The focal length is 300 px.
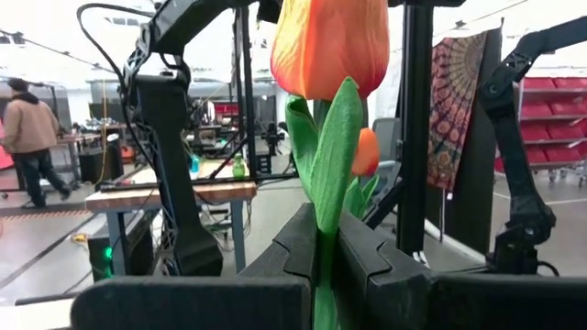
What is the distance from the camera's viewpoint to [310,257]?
66 millimetres

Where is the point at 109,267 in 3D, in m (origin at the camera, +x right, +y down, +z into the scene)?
(-1.097, 0.589, 1.736)

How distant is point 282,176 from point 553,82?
444.2cm

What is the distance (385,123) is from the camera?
9.032 feet

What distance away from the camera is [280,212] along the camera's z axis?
11.436 feet

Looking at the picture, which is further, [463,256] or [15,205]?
[15,205]

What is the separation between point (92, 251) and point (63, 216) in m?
2.49

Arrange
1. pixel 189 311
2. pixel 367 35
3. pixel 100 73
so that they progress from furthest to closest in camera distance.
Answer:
pixel 100 73
pixel 367 35
pixel 189 311

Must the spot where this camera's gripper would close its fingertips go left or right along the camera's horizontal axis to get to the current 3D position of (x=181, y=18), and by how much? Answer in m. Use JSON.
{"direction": "left", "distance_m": 0.141}

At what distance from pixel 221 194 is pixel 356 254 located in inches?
56.45

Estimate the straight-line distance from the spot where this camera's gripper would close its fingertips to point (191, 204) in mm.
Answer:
379

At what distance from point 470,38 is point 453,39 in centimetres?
13.9

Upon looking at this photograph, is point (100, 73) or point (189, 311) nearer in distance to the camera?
point (189, 311)

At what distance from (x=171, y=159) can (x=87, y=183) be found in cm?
569.1

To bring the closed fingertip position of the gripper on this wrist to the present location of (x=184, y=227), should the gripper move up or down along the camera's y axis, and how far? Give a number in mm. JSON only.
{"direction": "down", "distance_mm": 69}

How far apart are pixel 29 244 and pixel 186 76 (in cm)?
361.4

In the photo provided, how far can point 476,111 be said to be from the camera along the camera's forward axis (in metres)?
2.29

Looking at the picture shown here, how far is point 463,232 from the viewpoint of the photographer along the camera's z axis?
8.334 feet

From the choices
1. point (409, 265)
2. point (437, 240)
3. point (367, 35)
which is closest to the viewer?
point (409, 265)

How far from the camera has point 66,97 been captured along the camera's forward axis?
4782 mm

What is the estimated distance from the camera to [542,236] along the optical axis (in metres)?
0.53

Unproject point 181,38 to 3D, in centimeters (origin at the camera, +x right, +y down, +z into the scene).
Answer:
(-14.5, -16.3, 37.5)

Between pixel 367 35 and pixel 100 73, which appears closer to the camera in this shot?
pixel 367 35

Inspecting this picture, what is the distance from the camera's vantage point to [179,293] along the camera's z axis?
0.111ft

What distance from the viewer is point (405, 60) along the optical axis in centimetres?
43.8

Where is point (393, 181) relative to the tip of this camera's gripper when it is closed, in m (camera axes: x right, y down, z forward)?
(0.146, 0.002, 0.359)

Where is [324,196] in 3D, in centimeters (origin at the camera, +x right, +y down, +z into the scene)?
(0.8, 0.9, 8.7)
